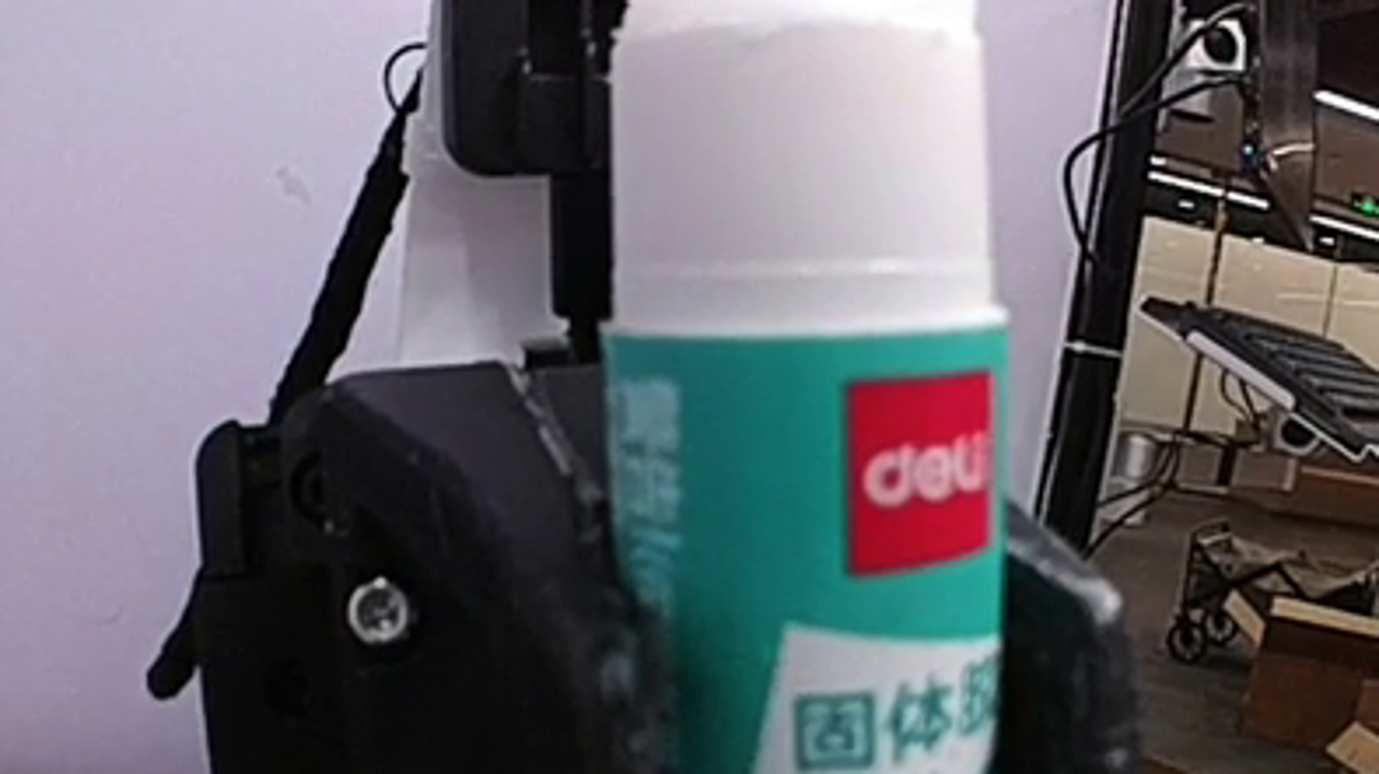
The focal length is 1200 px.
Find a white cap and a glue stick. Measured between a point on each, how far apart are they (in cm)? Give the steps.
White cap: pixel (799, 82), depth ≈ 5.9 cm
Glue stick: pixel (806, 337), depth ≈ 6.0 cm
Difference across the image ≈ 1.3 cm
Depth difference = 6.0 − 5.9 = 0.1 cm
Distance = √(difference across the image² + depth difference²) = √(1.3² + 0.1²) = 1.3 cm
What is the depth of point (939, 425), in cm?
6.3
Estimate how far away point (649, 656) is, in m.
0.07
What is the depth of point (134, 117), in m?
0.65
